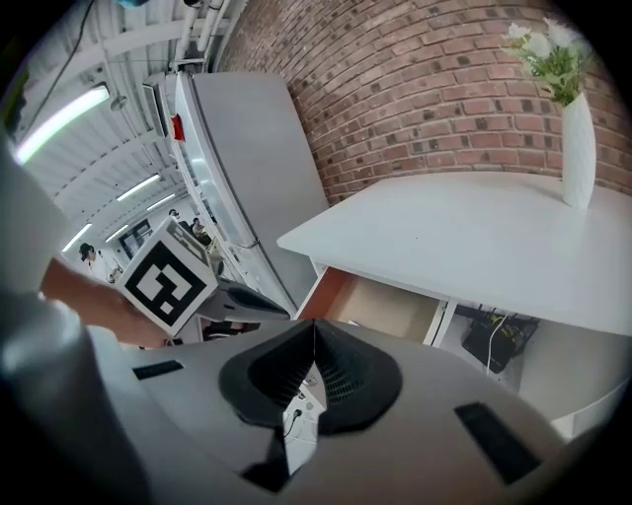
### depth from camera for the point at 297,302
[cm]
~85.7 centimetres

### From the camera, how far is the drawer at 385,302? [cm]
~33.9 centimetres

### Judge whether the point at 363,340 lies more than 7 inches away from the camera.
No

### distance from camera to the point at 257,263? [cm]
~66.0 centimetres

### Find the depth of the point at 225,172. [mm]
~491 millimetres

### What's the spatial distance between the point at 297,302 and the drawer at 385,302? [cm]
~61.9 centimetres

